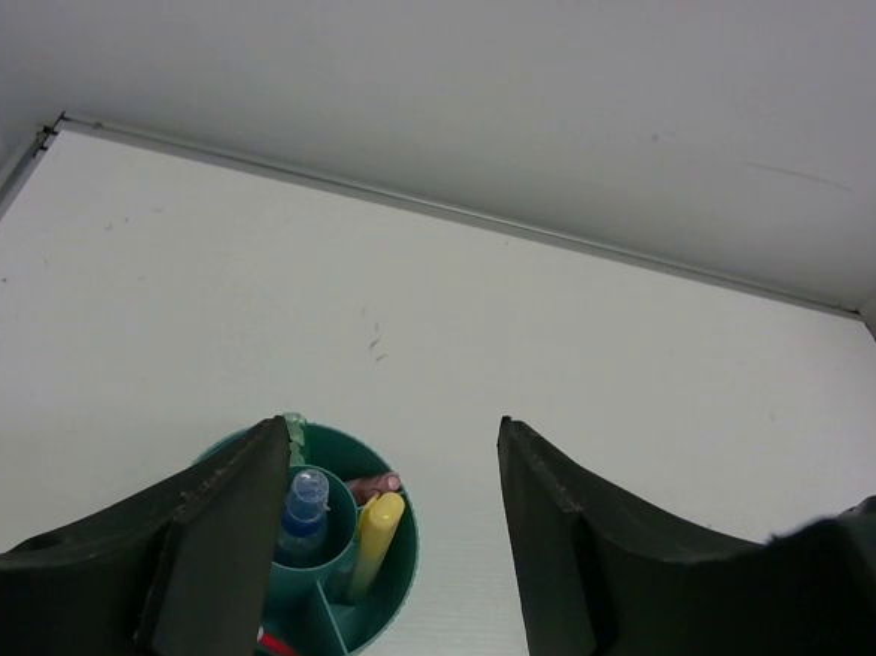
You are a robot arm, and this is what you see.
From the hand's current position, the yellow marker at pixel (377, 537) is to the left.
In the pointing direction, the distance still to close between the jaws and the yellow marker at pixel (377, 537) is 4.9 centimeters.
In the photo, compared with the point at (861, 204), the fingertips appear lower.
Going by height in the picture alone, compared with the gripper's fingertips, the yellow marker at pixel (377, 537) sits lower.
